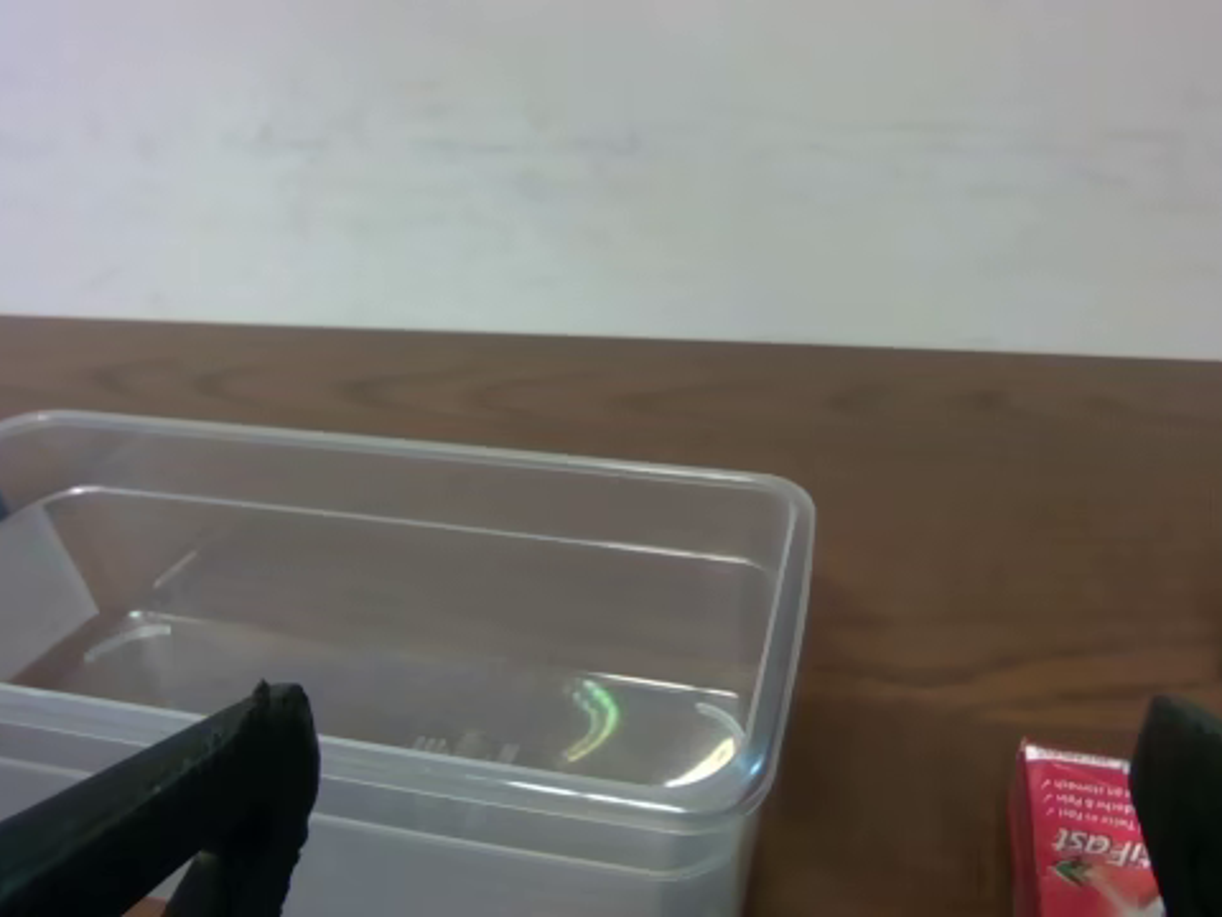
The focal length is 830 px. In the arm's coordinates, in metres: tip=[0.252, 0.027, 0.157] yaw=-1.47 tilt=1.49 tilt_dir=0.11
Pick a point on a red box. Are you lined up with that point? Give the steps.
Red box: pixel (1083, 877)
Spot straight below the gripper: below the image
Error right in the image ≈ 0.089 m
Error up in the image ≈ 0.073 m
Image right, in the arm's axes = (cos(yaw), sin(yaw)) = (cos(-1.47), sin(-1.47)) = (0.101, -0.995)
Image up, in the arm's axes = (-sin(yaw), cos(yaw)) = (0.995, 0.101)
Move = error right · image right + error up · image up = 0.089 · (0.101, -0.995) + 0.073 · (0.995, 0.101) = (0.082, -0.081) m
Goal = tip + move = (0.252, 0.027) + (0.082, -0.081) = (0.334, -0.054) m
Distance to move = √(0.082² + (-0.081)²) = 0.115 m
Lined up (within 0.02 m)? 0.115 ≥ 0.02, so no
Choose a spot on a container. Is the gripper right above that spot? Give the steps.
Container: pixel (523, 610)
Spot straight below the gripper: below the image
Error right in the image ≈ -0.089 m
Error up in the image ≈ 0.189 m
Image right, in the arm's axes = (cos(yaw), sin(yaw)) = (cos(-1.47), sin(-1.47)) = (0.101, -0.995)
Image up, in the arm's axes = (-sin(yaw), cos(yaw)) = (0.995, 0.101)
Move = error right · image right + error up · image up = -0.089 · (0.101, -0.995) + 0.189 · (0.995, 0.101) = (0.179, 0.108) m
Goal = tip + move = (0.252, 0.027) + (0.179, 0.108) = (0.431, 0.135) m
Distance to move = √(0.179² + 0.108²) = 0.209 m
Lined up (within 0.02 m)? 0.209 ≥ 0.02, so no
